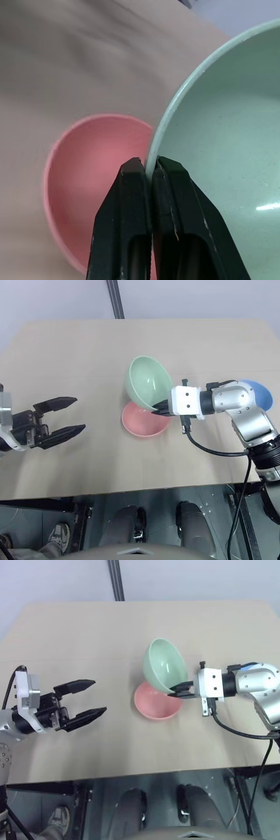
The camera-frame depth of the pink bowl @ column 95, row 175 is 8.1 inches.
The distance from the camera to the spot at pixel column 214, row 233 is 2.5 inches.
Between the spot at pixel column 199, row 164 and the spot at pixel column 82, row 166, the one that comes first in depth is the spot at pixel column 199, row 164.
